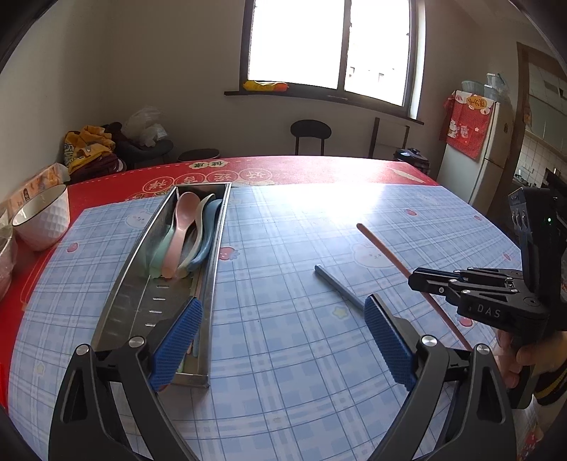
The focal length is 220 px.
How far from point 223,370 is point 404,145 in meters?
1.911

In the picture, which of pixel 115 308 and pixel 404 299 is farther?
pixel 404 299

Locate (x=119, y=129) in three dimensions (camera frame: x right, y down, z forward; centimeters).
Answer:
(-80.9, -53.1, 76.7)

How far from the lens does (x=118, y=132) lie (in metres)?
0.741

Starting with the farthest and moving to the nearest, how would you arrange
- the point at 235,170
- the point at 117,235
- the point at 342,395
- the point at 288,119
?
the point at 288,119
the point at 235,170
the point at 117,235
the point at 342,395

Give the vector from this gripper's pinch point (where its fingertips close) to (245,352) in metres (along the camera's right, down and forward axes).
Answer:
(-0.029, 0.060, 0.028)

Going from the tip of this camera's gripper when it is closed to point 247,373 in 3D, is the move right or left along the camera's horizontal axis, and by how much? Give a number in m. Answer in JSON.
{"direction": "left", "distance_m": 0.026}

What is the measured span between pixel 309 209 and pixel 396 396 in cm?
29.2

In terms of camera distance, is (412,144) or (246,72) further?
(412,144)

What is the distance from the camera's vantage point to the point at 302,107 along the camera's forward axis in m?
1.158

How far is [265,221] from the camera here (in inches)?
12.42

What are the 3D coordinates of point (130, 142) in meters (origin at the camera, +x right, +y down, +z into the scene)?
(-0.685, -0.423, 0.745)

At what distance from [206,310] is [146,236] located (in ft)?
0.414

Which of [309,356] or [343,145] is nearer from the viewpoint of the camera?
[309,356]

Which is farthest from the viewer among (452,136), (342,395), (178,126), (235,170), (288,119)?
(452,136)

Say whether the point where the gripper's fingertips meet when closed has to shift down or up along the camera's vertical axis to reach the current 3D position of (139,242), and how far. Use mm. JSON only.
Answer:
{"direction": "up", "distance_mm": 28}

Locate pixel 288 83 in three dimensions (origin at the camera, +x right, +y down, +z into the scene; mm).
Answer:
(42, -984, 1161)

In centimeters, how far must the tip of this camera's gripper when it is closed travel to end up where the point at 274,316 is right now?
7.1

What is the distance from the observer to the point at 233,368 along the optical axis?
0.476 ft

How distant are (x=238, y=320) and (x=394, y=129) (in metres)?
1.759

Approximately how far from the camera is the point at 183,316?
0.086 m

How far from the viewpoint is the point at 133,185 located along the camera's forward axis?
1.334ft

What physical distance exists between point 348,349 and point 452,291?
0.102 m

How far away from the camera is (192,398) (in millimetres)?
119

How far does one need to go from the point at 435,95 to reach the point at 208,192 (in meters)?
2.062

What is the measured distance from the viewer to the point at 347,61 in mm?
1140

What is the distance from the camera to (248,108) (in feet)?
3.564
